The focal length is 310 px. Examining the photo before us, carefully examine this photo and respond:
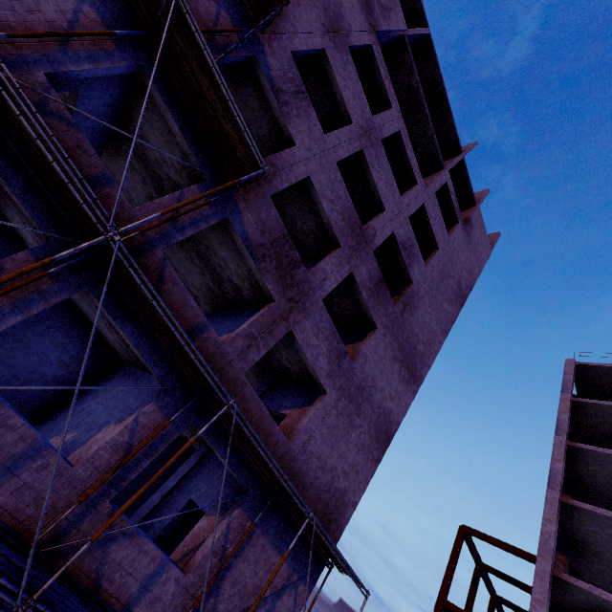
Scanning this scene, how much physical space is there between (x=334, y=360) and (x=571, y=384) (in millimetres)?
22658

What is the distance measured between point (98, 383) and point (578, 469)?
95.6 feet

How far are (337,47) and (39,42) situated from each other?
35.6 feet

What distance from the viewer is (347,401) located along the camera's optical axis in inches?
466

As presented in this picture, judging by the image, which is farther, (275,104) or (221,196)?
(275,104)

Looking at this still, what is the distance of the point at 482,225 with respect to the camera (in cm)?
2370

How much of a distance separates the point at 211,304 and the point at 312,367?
6.04m

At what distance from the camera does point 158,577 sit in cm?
703

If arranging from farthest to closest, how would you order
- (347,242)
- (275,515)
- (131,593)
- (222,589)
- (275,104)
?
(347,242) > (275,104) > (275,515) > (222,589) > (131,593)

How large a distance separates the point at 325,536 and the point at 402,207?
1412 centimetres

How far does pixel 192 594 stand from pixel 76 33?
511 inches

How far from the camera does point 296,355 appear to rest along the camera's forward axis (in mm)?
11875

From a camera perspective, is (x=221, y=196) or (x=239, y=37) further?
(x=239, y=37)

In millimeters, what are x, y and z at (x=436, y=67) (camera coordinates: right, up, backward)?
(8658, 15825, -20297)

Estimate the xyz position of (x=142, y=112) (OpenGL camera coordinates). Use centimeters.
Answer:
(-306, 363, -574)

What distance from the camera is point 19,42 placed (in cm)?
598

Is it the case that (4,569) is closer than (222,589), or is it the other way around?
(4,569)

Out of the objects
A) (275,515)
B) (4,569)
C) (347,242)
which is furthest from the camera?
(347,242)

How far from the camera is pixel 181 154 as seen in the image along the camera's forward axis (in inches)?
366

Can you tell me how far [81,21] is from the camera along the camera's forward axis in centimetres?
670

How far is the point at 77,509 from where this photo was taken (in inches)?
242

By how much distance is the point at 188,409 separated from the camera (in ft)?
25.4

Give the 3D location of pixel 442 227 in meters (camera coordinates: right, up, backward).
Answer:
(8.32, 4.82, -18.69)
